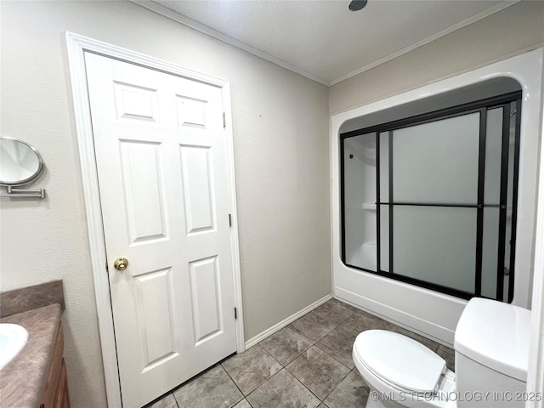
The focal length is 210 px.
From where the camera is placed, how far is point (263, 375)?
151cm

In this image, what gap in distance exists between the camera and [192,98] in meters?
1.41

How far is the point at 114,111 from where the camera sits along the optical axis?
3.80ft

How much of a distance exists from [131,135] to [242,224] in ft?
3.08

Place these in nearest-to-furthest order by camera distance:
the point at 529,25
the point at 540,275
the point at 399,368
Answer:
1. the point at 540,275
2. the point at 399,368
3. the point at 529,25

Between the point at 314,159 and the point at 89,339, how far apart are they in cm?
215

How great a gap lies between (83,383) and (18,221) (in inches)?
36.4

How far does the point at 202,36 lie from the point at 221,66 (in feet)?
0.68

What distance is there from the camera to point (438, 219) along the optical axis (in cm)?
206

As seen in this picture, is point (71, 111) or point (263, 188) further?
point (263, 188)

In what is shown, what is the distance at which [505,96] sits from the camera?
4.91 ft

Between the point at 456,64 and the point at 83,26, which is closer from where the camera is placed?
the point at 83,26

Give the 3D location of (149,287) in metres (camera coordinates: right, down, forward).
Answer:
(-0.76, 0.52, 1.30)

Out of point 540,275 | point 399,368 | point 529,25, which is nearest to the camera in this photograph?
point 540,275

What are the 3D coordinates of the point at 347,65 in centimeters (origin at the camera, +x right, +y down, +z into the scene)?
(70, -129, 196)

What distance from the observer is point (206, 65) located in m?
1.47

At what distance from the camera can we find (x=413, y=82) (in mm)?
1747

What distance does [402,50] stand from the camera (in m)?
1.76

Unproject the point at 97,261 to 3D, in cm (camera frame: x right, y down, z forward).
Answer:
(-94, 31, 114)

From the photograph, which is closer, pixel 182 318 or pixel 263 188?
pixel 182 318

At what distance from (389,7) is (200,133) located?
4.79ft

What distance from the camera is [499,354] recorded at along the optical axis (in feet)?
2.58

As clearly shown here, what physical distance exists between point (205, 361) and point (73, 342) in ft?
2.68
